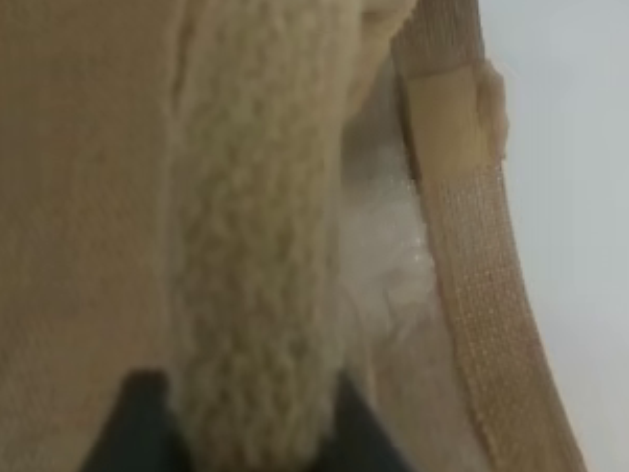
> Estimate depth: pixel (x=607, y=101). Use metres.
0.413 metres
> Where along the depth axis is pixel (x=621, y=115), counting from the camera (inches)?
16.3 inches
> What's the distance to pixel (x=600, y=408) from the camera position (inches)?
15.7 inches
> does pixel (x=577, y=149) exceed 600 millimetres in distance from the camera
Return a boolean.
False
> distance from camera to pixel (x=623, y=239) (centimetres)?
40.8 centimetres
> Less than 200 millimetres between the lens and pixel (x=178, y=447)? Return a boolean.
True
